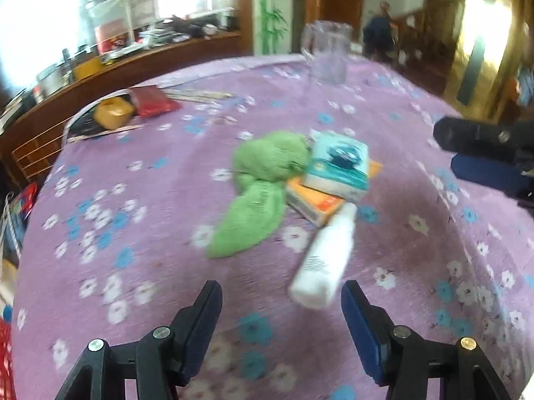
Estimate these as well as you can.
- the white bottle at (315,283) width: 30 millimetres
- the white bottle at (315,283) to the green cloth at (263,163) straight line: 104 millimetres
